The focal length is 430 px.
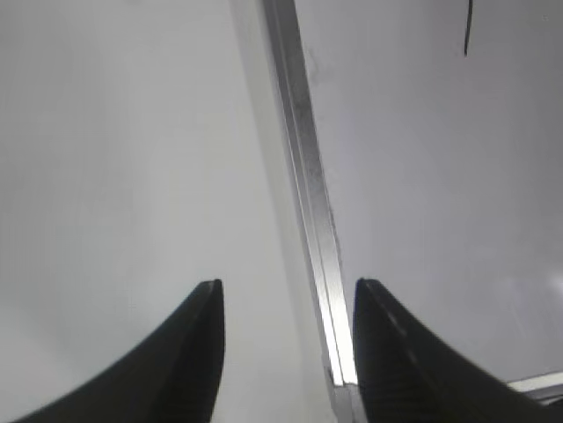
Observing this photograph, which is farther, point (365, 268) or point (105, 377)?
point (365, 268)

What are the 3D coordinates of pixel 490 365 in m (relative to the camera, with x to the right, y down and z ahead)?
(0.150, 0.120, 0.313)

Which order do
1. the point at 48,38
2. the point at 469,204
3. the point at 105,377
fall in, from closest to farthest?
the point at 105,377
the point at 48,38
the point at 469,204

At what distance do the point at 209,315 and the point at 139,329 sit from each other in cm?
21.4

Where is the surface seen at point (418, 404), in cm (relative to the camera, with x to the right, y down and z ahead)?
(2.2, 3.3, 7.0)

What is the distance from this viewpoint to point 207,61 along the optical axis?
0.815 ft

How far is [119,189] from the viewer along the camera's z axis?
0.265m

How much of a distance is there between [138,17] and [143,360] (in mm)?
214

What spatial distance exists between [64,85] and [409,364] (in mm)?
243

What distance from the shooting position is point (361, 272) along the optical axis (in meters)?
0.289

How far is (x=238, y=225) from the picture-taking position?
0.275 meters

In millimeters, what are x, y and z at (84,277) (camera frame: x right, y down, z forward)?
(-126, 51, 277)

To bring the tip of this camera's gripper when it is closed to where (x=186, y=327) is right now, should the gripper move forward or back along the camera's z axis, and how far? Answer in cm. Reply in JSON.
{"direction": "back", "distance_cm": 3.0}

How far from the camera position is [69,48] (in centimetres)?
24.3

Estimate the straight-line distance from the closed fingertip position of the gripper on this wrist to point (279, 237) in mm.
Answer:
159

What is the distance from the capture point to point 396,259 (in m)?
0.288

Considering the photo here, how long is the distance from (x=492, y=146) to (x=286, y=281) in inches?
6.16

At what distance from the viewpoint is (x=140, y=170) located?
262mm

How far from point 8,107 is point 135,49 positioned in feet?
0.263

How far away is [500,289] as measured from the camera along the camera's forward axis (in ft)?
0.980

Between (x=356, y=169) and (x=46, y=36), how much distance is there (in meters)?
0.193

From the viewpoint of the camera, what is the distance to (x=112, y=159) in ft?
0.852

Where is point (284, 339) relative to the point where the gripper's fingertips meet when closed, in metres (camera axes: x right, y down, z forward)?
(-0.001, 0.062, 0.178)

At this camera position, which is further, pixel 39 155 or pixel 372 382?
pixel 39 155

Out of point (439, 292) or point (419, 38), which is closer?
point (419, 38)

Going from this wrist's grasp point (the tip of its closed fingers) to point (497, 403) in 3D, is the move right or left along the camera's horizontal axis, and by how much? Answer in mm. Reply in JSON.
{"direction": "right", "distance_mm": 30}

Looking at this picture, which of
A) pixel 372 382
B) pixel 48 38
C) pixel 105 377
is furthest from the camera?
pixel 48 38
